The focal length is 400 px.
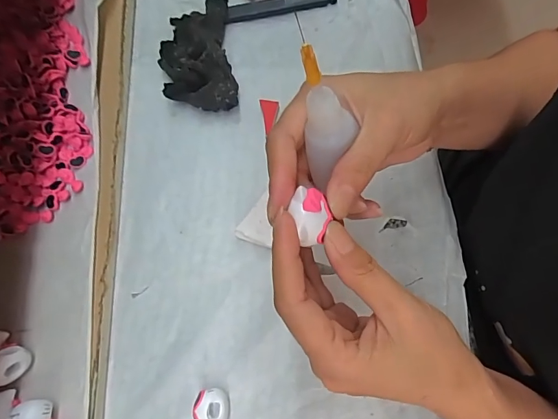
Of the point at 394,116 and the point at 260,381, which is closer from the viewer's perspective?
the point at 394,116

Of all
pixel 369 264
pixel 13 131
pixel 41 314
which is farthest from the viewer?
pixel 13 131

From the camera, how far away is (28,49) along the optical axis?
366mm

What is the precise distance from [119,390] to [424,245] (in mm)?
239

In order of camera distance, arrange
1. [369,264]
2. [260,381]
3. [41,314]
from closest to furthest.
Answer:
1. [369,264]
2. [260,381]
3. [41,314]

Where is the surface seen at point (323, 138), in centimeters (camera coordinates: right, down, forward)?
(2.1, -3.2, 18.3)

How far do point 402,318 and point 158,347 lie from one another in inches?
7.44

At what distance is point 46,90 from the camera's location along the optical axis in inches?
14.05

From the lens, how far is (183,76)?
353 millimetres

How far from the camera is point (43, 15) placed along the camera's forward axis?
0.385 m

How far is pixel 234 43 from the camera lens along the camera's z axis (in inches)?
14.87

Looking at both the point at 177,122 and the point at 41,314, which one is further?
the point at 177,122

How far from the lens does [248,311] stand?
0.287 metres

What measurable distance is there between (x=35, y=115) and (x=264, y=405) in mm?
280

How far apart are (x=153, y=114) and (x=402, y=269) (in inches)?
9.53

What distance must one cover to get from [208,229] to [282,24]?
205 millimetres

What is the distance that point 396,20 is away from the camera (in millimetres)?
372

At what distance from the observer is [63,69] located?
1.196 feet

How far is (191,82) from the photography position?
347 millimetres

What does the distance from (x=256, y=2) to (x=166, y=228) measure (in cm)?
22.7

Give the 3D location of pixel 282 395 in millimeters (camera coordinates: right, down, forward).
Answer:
(3, 125, 262)

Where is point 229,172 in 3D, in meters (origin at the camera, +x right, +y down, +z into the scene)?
(-0.038, -0.029, 0.332)

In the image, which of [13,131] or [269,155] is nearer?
[269,155]
